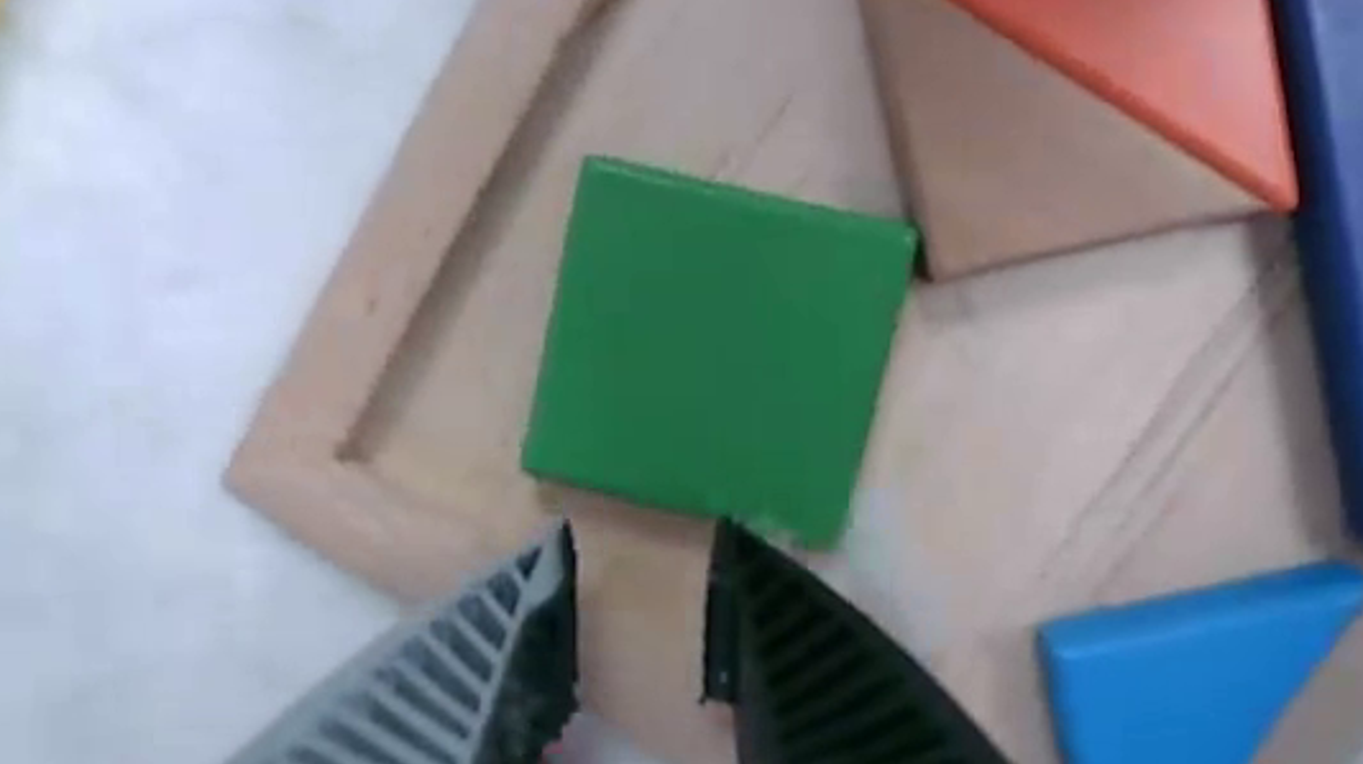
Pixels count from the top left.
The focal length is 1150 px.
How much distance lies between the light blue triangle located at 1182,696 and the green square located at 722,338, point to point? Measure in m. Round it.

0.06 m

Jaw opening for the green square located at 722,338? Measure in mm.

36 mm

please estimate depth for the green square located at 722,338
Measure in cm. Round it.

12 cm

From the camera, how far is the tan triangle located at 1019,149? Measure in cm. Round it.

12 cm

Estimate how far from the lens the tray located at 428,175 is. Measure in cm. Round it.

13 cm

